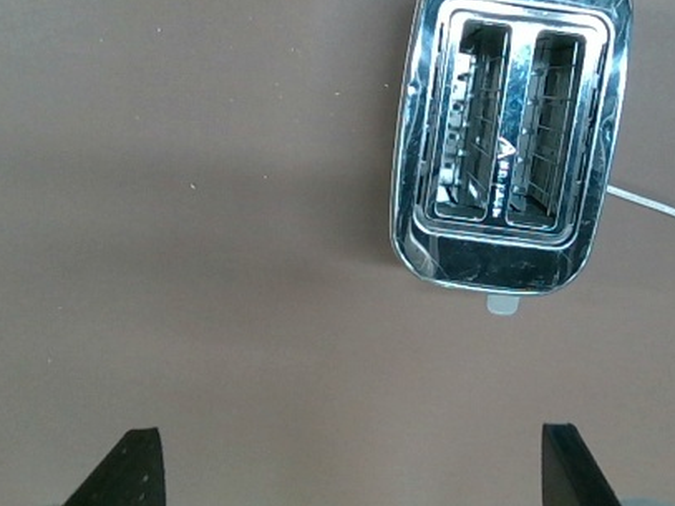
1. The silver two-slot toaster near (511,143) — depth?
Around 0.441 meters
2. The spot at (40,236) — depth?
Around 0.685 meters
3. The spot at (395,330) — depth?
Around 0.676 meters
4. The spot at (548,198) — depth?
Around 0.488 meters
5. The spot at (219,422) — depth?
Around 0.720 meters
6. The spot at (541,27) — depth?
Around 0.420 meters
